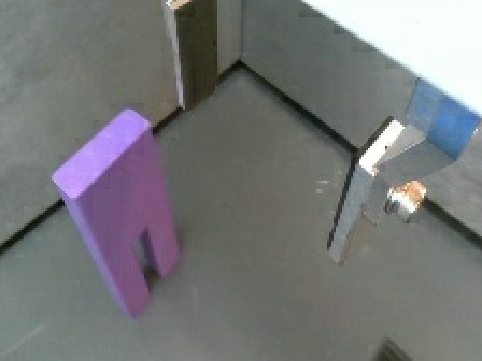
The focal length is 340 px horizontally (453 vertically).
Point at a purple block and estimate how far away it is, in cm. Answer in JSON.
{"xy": [115, 192], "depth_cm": 18.5}
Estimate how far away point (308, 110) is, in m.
0.334
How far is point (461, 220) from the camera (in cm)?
26.1
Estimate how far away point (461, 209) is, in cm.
26.1
